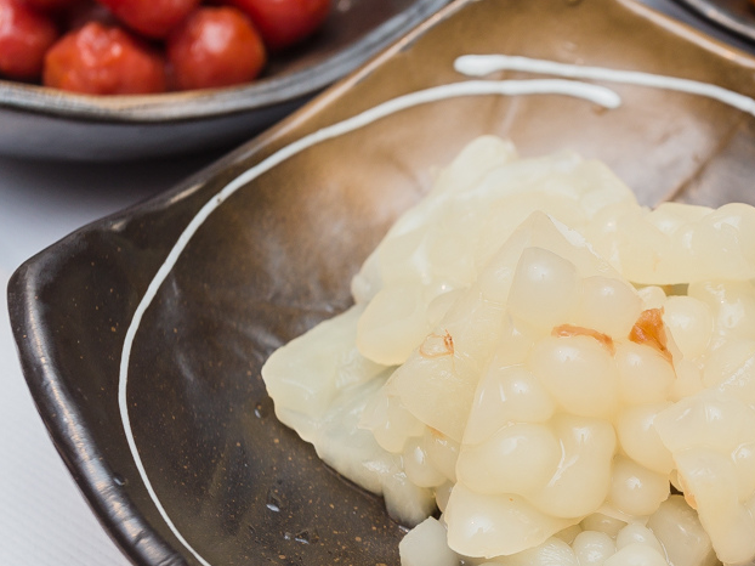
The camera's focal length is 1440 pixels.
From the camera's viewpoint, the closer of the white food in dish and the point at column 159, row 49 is the white food in dish.
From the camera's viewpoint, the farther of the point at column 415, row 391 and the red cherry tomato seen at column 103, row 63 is the red cherry tomato seen at column 103, row 63.
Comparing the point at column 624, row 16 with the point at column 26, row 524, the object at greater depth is the point at column 624, row 16.
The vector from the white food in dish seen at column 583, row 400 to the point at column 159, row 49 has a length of 12.8cm.
